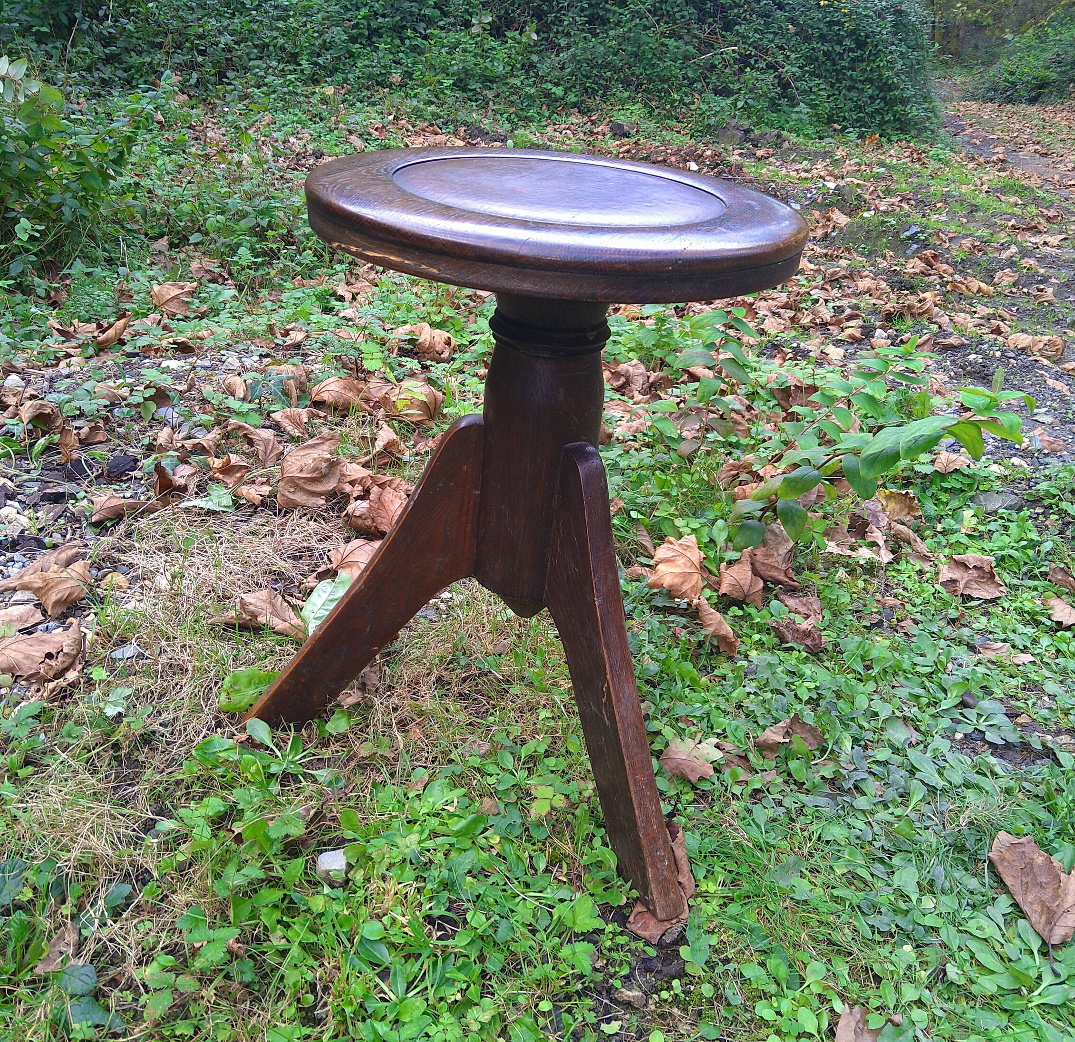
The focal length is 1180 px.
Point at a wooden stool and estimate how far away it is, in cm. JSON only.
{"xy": [534, 417], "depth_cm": 82.4}
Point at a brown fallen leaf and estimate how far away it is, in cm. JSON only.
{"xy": [686, 886], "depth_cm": 84.0}
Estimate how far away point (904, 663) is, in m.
1.058
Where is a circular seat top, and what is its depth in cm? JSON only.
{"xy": [556, 226], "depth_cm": 69.3}
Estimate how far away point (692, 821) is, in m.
0.896
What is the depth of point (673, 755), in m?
0.938
